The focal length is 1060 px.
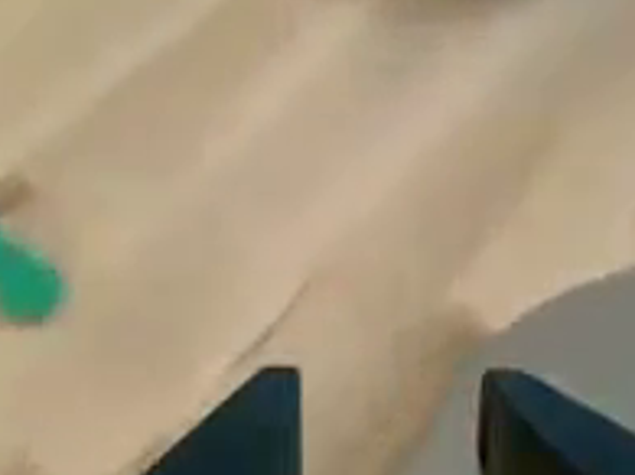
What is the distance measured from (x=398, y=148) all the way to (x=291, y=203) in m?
0.055

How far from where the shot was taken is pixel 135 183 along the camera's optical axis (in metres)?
0.345

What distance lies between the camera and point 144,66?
37.2 centimetres

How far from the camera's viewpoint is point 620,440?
8.7cm

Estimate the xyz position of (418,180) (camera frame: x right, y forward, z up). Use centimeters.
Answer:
(3.7, 38.9, 2.1)

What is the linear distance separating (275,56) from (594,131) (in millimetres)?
139

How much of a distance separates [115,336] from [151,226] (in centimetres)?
4.1

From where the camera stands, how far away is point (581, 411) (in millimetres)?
93

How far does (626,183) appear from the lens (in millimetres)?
429

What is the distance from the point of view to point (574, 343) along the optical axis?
1.235 ft

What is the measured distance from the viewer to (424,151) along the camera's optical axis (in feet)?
1.305

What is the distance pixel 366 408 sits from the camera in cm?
33.3

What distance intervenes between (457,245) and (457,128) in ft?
0.178

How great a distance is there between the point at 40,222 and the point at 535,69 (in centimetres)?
22.4

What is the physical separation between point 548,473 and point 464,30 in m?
0.374

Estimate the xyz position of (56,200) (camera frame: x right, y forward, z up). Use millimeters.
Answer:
(-82, 331, 12)

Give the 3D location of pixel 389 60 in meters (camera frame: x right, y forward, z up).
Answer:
(0.028, 0.416, 0.070)

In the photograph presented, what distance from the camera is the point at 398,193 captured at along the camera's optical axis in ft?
1.258
